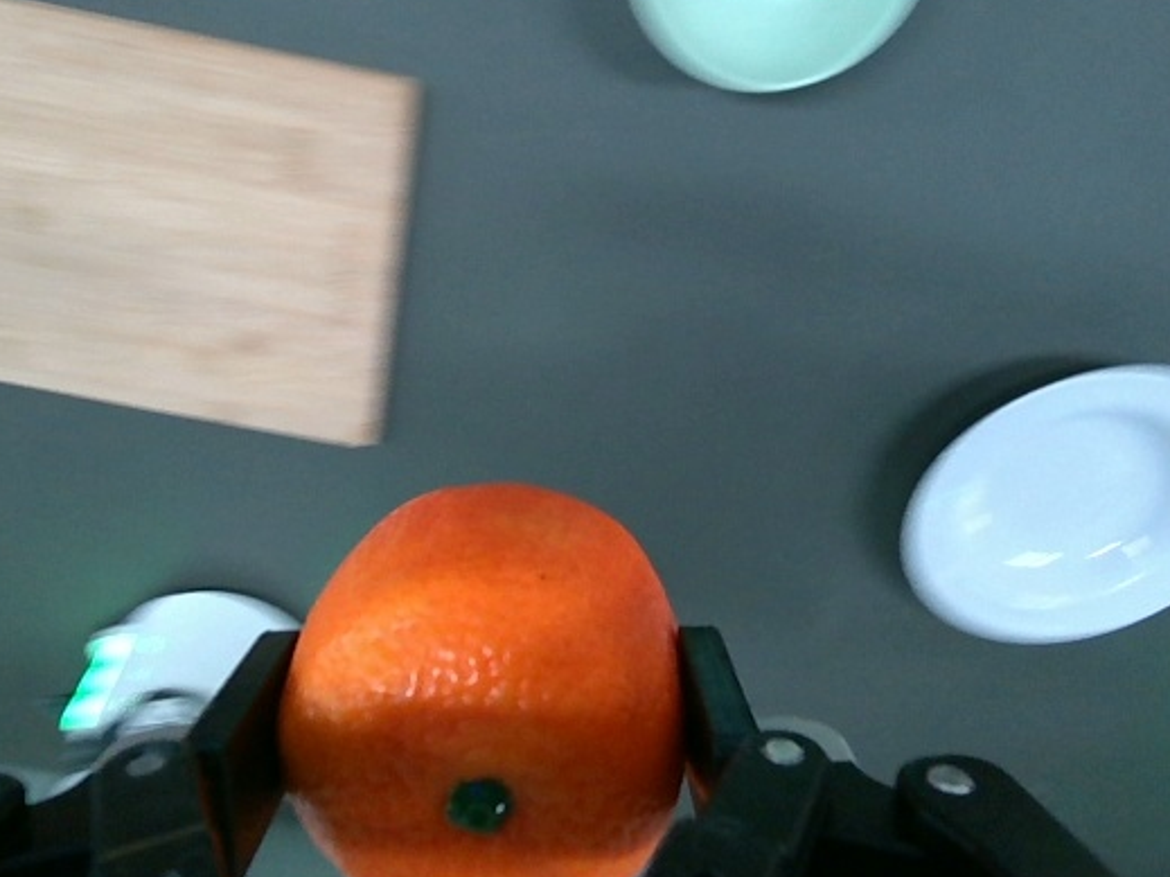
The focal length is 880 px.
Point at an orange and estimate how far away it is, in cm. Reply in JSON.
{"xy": [483, 702], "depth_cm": 12.1}
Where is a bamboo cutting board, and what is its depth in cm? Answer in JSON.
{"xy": [86, 206], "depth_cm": 50.6}
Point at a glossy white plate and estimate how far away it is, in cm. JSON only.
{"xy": [1105, 492], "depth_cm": 58.3}
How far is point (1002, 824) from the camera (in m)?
0.095
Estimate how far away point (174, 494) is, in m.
0.617
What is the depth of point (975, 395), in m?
0.563
